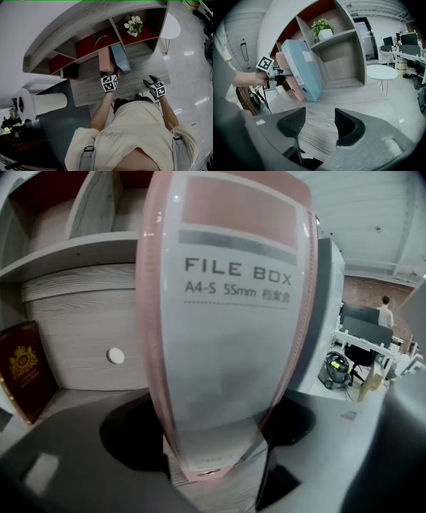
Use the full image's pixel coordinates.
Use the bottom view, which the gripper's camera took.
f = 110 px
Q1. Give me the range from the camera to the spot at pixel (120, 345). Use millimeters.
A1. about 237 millimeters

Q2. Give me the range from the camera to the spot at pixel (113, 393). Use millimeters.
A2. about 262 millimeters

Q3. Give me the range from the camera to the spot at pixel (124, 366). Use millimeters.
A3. about 257 millimeters

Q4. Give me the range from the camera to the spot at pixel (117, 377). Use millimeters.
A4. about 258 millimeters

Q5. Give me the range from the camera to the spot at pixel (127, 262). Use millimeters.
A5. about 160 millimeters

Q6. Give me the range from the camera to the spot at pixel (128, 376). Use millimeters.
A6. about 270 millimeters

